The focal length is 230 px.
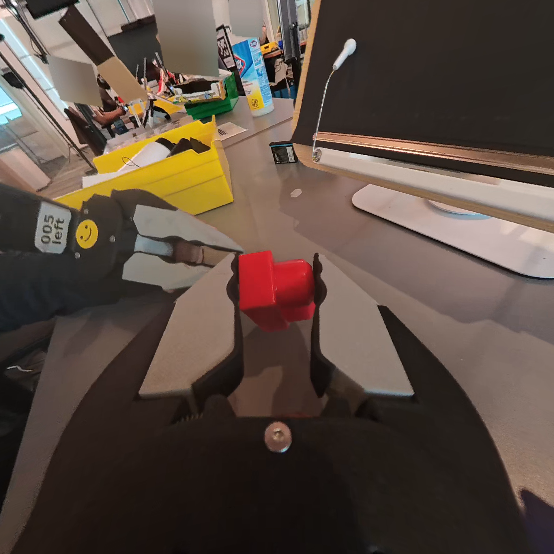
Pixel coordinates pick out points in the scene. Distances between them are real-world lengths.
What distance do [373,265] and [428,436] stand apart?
0.20m

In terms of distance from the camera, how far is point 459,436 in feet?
0.18

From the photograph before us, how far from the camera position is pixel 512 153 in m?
0.14

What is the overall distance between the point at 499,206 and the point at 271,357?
0.19 meters

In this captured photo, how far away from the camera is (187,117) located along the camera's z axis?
1.21 meters

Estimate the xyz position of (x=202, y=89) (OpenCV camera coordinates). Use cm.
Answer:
(-29.4, -73.7, 91.6)

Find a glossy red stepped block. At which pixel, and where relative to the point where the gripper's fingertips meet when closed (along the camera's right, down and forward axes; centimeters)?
[274, 289], offset (-0.1, 2.1, -3.5)

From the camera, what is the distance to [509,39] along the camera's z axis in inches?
5.24

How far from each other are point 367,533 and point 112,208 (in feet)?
0.81

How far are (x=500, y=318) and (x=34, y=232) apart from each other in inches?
14.16

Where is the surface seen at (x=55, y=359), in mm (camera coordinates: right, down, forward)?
(-253, 94, 266)

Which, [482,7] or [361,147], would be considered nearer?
[482,7]

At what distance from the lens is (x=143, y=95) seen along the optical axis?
4.898ft

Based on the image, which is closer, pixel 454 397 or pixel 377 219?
pixel 454 397

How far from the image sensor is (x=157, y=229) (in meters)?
0.19

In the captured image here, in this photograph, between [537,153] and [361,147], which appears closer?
[537,153]

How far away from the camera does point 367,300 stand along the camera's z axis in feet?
0.31

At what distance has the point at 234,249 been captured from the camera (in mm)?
180
